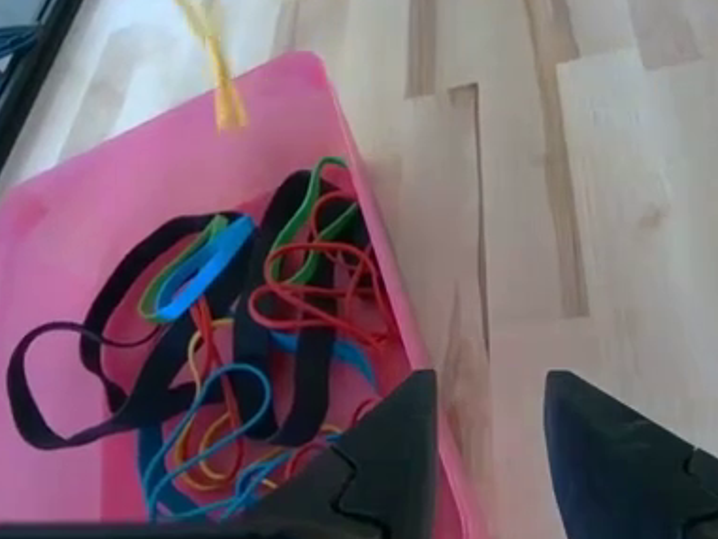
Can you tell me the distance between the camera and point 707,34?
29.7cm

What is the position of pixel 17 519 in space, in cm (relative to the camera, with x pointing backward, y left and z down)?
(-26.0, 13.7, 10.1)

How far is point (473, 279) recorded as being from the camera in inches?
10.92

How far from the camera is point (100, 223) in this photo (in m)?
0.36

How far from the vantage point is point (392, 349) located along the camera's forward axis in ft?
0.88

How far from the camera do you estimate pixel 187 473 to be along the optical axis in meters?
0.26

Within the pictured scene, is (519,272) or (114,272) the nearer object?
(519,272)

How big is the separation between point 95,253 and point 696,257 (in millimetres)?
317

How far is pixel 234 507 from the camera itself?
24.6 cm

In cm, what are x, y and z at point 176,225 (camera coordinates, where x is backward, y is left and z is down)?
(-35.5, 10.0, -2.4)

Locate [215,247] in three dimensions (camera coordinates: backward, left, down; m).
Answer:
(-0.307, 0.068, -0.010)

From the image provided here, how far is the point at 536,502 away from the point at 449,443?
0.132 feet

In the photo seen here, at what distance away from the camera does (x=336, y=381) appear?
0.27 meters

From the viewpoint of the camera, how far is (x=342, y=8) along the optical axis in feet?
1.42

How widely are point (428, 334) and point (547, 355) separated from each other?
5.5cm

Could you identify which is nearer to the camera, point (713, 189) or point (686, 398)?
point (686, 398)

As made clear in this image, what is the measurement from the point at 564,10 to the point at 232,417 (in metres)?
0.29

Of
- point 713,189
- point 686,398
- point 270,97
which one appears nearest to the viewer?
point 686,398

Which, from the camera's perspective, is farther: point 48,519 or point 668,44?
point 668,44

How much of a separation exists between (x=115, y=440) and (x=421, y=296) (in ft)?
0.52

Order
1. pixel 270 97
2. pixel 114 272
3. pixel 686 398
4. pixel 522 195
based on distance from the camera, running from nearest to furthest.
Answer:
1. pixel 686 398
2. pixel 522 195
3. pixel 270 97
4. pixel 114 272

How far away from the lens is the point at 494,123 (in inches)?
12.70

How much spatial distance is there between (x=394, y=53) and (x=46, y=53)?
32.8 cm
